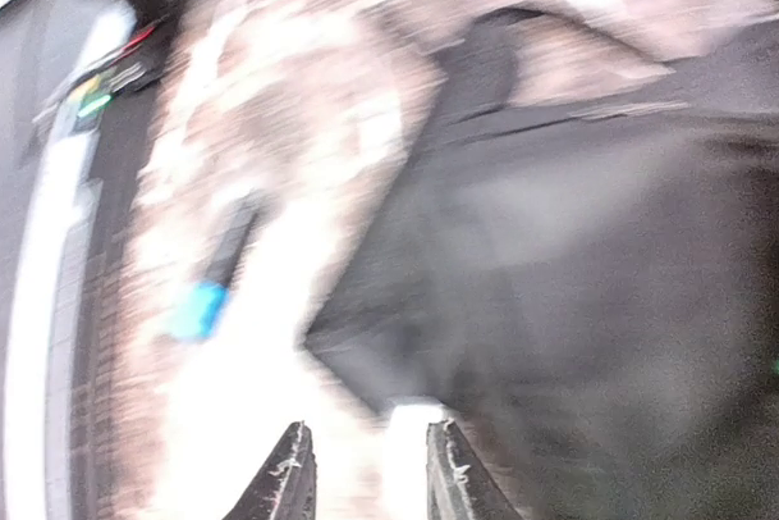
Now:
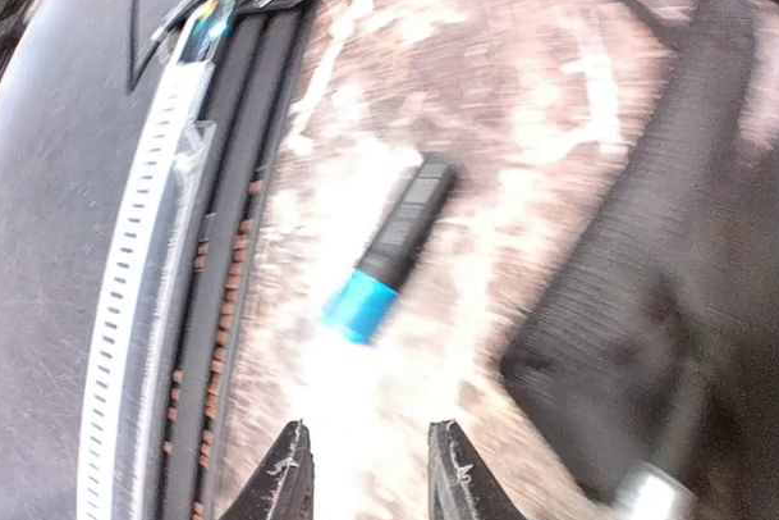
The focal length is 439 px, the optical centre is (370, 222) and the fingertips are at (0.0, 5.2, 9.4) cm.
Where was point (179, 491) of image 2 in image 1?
[89, 488]
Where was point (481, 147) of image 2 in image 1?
[292, 178]
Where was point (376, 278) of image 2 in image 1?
[213, 287]
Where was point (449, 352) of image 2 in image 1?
[268, 335]
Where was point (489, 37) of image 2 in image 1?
[302, 90]
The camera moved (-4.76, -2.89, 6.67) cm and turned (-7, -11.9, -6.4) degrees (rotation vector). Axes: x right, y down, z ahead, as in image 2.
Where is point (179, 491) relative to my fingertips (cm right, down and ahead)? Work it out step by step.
Same point in image 1: (89, 488)
Lens distortion: too large to triangulate
Depth: about 22.4 cm
Right of the camera: about -12.1 cm
Down from the camera: about 17.0 cm
Offset = (right, down, depth) - fingertips = (-12.1, 17.0, 22.4) - (0.0, 5.2, 9.4) = (-12.1, 11.8, 13.0) cm
Would the fingertips close on that exact spot? no
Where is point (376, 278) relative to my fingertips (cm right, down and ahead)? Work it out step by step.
Same point in image 1: (213, 287)
Lens distortion: too large to triangulate
Depth: about 21.7 cm
Right of the camera = (x - centre x) * depth / focal length = (376 - 370) * 21.7 / 439 = 0.3 cm
Down from the camera = (y - centre y) * depth / focal length = (278 - 222) * 21.7 / 439 = 2.8 cm
Offset = (right, down, depth) - fingertips = (0.3, 2.8, 21.7) - (0.0, 5.2, 9.4) = (0.3, -2.4, 12.3) cm
Would the fingertips close on that exact spot? no
